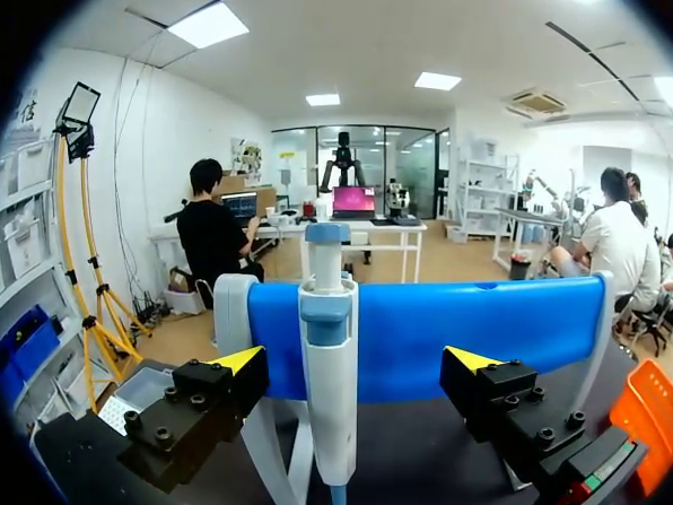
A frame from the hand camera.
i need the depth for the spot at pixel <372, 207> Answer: 192.7 cm
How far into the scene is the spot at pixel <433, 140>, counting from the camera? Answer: 498.2 cm
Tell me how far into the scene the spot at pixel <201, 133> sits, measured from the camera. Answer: 266.2 cm
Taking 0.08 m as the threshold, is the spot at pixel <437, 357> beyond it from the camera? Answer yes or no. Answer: yes
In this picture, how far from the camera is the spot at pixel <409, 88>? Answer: 314.8 cm
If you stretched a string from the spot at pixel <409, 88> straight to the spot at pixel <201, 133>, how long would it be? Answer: 325.4 cm
